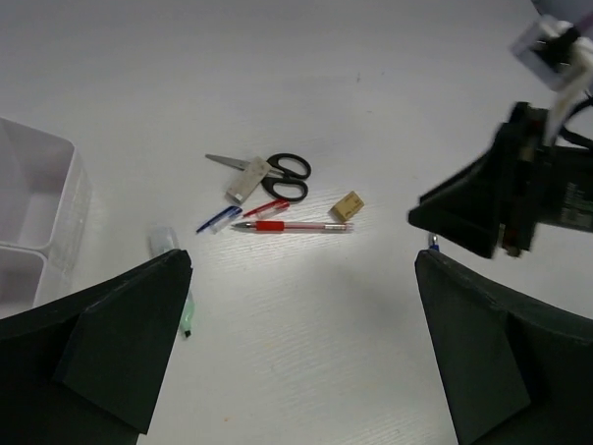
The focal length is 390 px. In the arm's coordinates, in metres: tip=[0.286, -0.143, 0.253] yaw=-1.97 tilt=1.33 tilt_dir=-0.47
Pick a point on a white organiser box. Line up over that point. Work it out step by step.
White organiser box: at (44, 184)
Where the gripper would land: (233, 335)
Gap right in the picture ≈ -0.183 m
Gap up in the picture ≈ 0.122 m
Picture right, in the arm's axes = (cos(yaw), sin(yaw)) = (cos(-1.97), sin(-1.97)) = (-0.389, -0.921)
Picture up, in the arm's axes = (-sin(yaw), cos(yaw)) = (0.921, -0.389)
Move = gap right · picture right + gap up · picture up = -0.183 · (-0.389, -0.921) + 0.122 · (0.921, -0.389) = (0.184, 0.121) m
Target = tip + move = (0.286, -0.143) + (0.184, 0.121) = (0.470, -0.022) m
Length of the move = √(0.184² + 0.121²) = 0.220 m
Already lined up (within 0.02 m)? 0.220 ≥ 0.02, so no
